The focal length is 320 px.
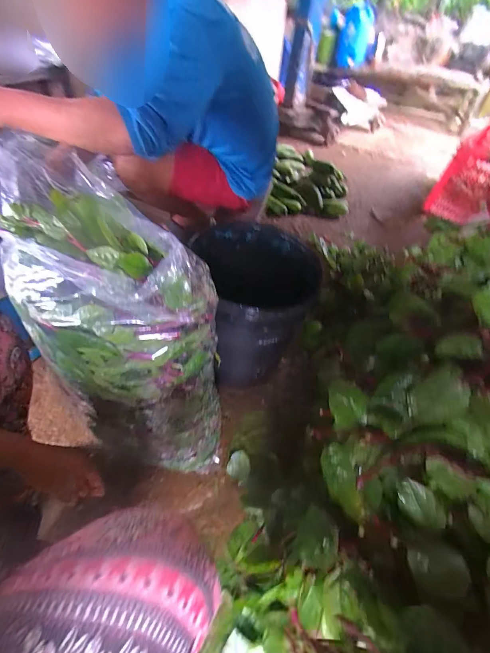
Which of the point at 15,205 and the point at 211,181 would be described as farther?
the point at 211,181

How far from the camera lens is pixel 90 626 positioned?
23.4 cm

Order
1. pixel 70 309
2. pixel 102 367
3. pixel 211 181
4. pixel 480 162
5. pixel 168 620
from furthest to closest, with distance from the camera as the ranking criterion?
pixel 480 162 → pixel 211 181 → pixel 102 367 → pixel 70 309 → pixel 168 620

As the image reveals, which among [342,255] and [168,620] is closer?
[168,620]

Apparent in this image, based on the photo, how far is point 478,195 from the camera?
5.355ft

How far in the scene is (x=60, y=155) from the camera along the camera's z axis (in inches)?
20.86

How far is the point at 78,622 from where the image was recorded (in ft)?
0.770

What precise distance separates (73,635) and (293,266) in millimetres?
718

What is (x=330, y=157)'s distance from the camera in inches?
91.97

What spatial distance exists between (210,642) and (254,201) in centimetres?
113.7

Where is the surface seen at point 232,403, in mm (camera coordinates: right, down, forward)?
(-33, 206, 845)

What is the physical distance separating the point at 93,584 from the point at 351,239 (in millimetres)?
1657

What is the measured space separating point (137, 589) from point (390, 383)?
0.402m

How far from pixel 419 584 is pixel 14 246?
70.8cm

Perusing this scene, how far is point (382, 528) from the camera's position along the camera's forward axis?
1.418ft

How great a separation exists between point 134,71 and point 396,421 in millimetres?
1042

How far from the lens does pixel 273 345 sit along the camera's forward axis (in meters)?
0.732

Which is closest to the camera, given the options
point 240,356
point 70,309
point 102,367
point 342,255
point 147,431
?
point 70,309

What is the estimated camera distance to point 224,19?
0.637m

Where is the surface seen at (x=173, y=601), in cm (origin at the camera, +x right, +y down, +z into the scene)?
(-5.6, 21.6, 24.8)

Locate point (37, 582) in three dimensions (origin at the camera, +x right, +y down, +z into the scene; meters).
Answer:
(-0.175, 0.216, 0.268)

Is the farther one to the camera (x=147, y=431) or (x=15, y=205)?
(x=147, y=431)

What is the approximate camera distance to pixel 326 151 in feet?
7.564
